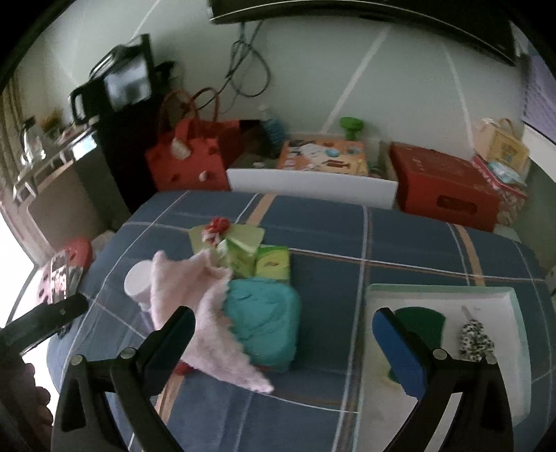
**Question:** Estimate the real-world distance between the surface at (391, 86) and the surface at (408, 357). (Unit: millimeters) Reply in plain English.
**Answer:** A straight line from the surface at (391, 86) to the surface at (408, 357) would be 736 mm long.

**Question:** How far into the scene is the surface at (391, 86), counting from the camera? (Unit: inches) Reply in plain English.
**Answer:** The surface at (391, 86) appears at a camera distance of 18.3 in.

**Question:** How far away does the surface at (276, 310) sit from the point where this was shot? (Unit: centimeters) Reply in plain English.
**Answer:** The z-distance from the camera to the surface at (276, 310) is 18.2 cm.

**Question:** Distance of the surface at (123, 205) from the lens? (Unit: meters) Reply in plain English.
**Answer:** Relative to the camera, the surface at (123, 205) sits at a depth of 0.641 m.

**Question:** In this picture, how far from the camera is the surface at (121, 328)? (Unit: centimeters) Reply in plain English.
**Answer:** The surface at (121, 328) appears at a camera distance of 25.2 cm.

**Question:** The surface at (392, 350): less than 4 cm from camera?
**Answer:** no

